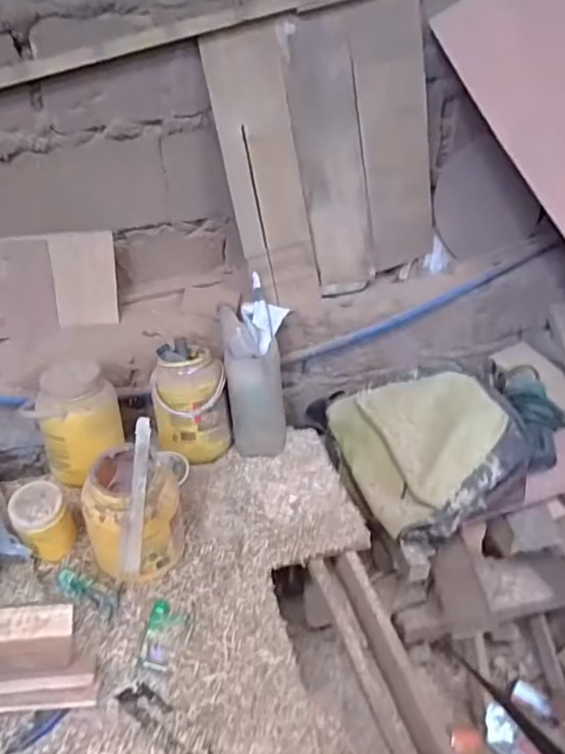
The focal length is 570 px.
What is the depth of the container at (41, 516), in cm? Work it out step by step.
Endpoints: (26, 482), (59, 562)
Real size ≈ 14.9 cm
Size in pixels = √((59 - 26)² + (562 - 482)²) = 87 px
Distance from the camera = focal length × real size / size in pixels = 570 × 14.9 / 87 = 97.6 cm
